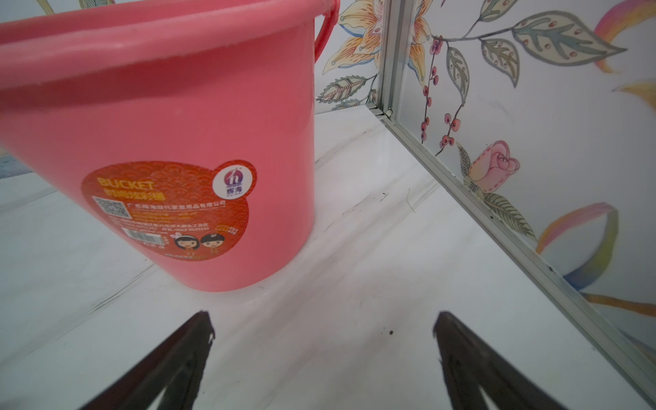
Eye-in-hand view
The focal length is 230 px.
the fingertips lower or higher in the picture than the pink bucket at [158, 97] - Lower.
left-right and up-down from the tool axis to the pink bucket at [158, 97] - 0.060 m to the left; 0.081 m up.
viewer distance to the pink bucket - 0.084 m.
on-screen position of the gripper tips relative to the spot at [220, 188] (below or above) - Below.
